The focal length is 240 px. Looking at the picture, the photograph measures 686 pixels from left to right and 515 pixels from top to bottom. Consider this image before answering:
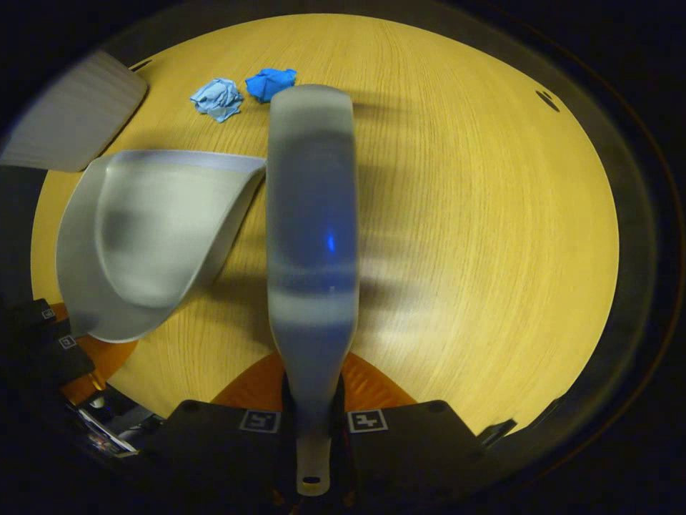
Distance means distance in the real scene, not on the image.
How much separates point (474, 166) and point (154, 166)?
267 millimetres

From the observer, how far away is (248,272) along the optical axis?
0.14m

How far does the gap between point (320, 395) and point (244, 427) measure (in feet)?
0.13

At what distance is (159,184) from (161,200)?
0.062 feet

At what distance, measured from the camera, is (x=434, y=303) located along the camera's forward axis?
0.14m

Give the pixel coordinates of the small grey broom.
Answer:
[311,214]

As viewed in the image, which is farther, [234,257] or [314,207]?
[234,257]

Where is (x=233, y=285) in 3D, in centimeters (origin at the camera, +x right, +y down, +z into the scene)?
(-7.6, 2.2, 14.4)

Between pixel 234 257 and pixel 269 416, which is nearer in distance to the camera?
pixel 269 416

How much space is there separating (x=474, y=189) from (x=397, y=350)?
0.14 metres

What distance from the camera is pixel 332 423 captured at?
67 mm

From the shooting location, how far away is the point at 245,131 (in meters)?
0.14

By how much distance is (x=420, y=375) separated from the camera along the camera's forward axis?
0.482 feet

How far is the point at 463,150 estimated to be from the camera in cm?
14.0

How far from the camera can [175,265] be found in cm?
14.0

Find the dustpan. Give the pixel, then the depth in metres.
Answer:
(147, 236), 0.138 metres

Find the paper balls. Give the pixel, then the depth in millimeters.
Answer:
(219, 99), 123 millimeters

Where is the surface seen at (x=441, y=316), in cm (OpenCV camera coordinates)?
(7.0, 4.5, 14.5)

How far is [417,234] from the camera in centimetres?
14.3
